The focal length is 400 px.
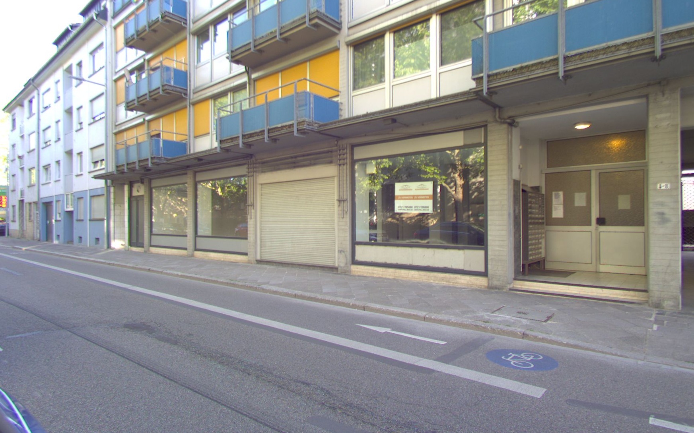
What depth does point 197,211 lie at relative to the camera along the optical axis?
51.3 ft

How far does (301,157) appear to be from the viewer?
11.7 meters

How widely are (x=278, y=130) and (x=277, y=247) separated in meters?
3.83

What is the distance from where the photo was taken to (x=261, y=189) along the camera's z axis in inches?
507

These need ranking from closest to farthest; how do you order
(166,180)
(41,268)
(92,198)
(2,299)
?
1. (2,299)
2. (41,268)
3. (166,180)
4. (92,198)

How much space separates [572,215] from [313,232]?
21.4 ft

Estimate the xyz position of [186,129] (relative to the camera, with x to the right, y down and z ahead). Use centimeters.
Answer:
(-658, -347, 1598)

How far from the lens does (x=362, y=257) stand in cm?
1027

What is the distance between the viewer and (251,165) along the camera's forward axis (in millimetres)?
13038

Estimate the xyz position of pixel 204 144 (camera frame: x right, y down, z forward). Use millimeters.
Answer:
(-5534, -2692, 15133)

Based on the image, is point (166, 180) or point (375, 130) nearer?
point (375, 130)

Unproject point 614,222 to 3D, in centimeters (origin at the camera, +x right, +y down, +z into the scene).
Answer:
(584, 13, 893)

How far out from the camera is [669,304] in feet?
20.8

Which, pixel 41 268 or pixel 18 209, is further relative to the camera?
pixel 18 209

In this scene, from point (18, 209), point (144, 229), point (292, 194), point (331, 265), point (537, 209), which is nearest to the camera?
point (537, 209)

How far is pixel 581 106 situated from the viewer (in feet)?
24.2

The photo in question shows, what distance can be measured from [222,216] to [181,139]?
5800 millimetres

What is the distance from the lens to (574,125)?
8.50m

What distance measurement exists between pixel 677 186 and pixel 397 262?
5311mm

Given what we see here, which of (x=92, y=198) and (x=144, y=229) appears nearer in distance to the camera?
(x=144, y=229)

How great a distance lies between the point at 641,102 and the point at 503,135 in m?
2.19

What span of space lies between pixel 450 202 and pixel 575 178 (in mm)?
5916

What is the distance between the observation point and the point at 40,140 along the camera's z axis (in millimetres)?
30538
